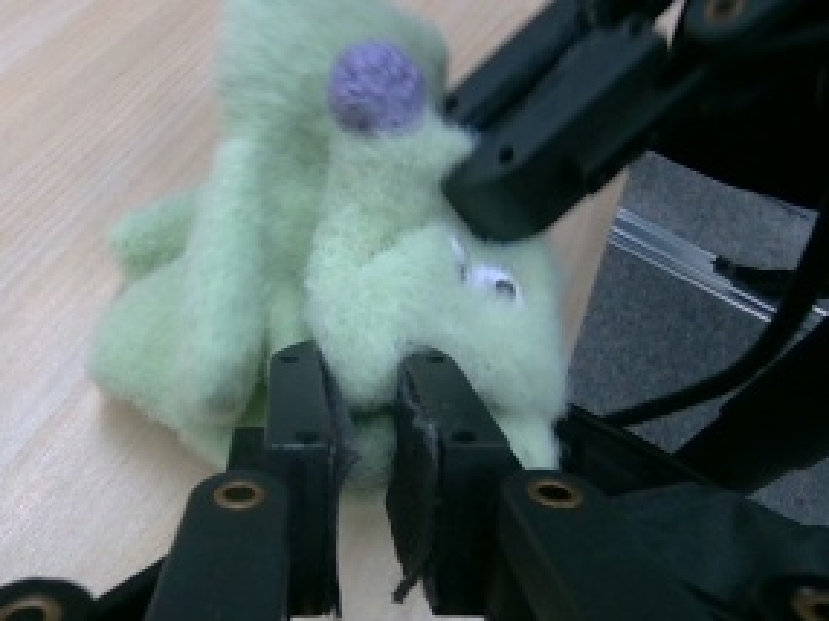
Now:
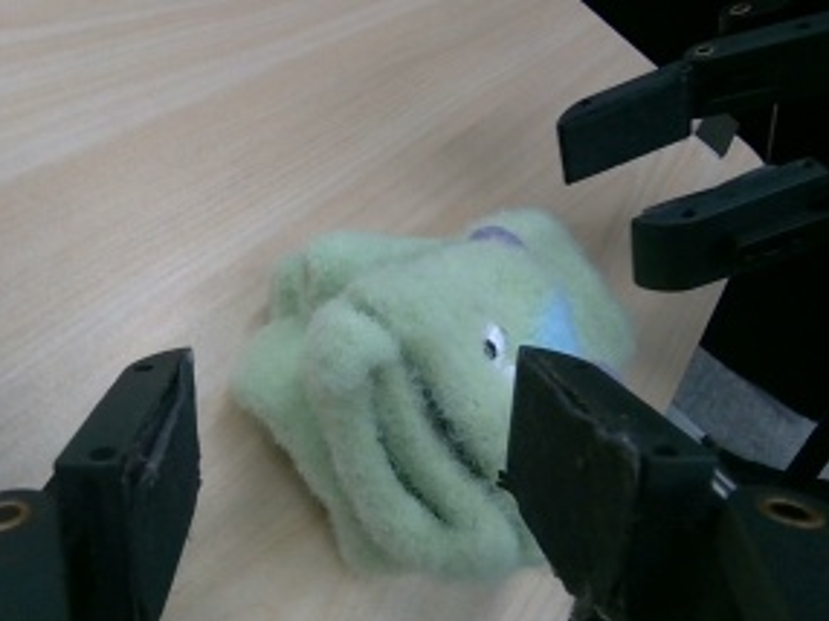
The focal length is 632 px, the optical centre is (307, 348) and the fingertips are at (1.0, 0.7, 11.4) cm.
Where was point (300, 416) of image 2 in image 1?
[162, 385]
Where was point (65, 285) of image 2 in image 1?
out of view
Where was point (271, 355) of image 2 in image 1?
[119, 330]
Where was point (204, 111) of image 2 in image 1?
[6, 88]
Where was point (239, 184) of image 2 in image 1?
[62, 157]
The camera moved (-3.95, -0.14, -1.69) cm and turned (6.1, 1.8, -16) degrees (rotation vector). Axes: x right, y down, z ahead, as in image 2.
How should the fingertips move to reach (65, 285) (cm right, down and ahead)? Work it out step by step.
Match in image 1: out of view, so can't triangulate
Estimated depth ≈ 16.1 cm
Right of the camera = (x - centre x) * depth / focal length = (65 - 307) * 16.1 / 632 = -6.2 cm
Down from the camera = (y - centre y) * depth / focal length = (285 - 348) * 16.1 / 632 = -1.6 cm
Offset = (right, down, depth) - fingertips = (-6.2, -1.6, 16.1) - (1.0, 0.7, 11.4) = (-7.2, -2.3, 4.7) cm
Between the fingers? no
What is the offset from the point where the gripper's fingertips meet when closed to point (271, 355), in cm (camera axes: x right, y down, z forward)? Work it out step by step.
Match in image 1: (119, 330)
Lens distortion: small
With the camera's turn undone = (119, 330) rotated by (-6.1, -1.8, 16) degrees = (101, 342)
Disparity in x = 101 - 271 = -170 px
Pixels from centre = 101 - 307 = -206 px
Depth = (focal length * move right - pixels from centre * move ahead) / disparity = (632 * (-3.95) - (-206) * (-1.69)) / (-170) = (-2496.4 - 348.14) / (-170) = -2844.54 / (-170) = 16.7 cm
Right of the camera = (x - centre x) * depth / focal length = (271 - 307) * 16.7 / 632 = -1.0 cm
Down from the camera = (y - centre y) * depth / focal length = (355 - 348) * 16.7 / 632 = 0.2 cm
Offset = (right, down, depth) - fingertips = (-1.0, 0.2, 16.7) - (1.0, 0.7, 11.4) = (-2.0, -0.5, 5.3) cm
Between the fingers? no
